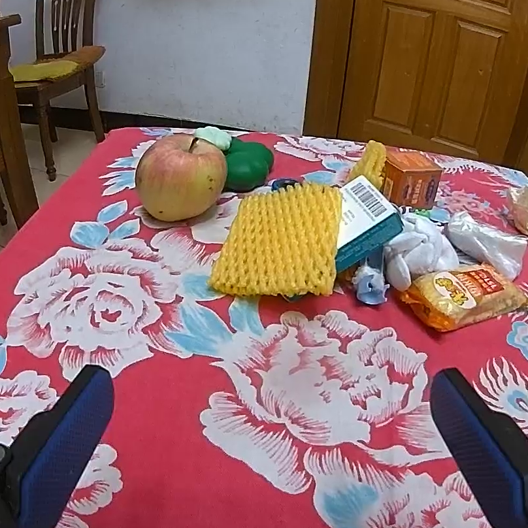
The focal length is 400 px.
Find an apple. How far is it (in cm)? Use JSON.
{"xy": [179, 176], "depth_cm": 28.7}
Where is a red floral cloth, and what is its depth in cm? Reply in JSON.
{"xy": [270, 500], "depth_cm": 15.6}
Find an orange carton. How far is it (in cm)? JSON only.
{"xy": [411, 173], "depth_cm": 33.9}
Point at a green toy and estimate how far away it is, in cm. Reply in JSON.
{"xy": [251, 161], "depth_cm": 37.3}
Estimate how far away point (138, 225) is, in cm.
31.6
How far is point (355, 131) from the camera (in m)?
1.80
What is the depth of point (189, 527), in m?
0.14
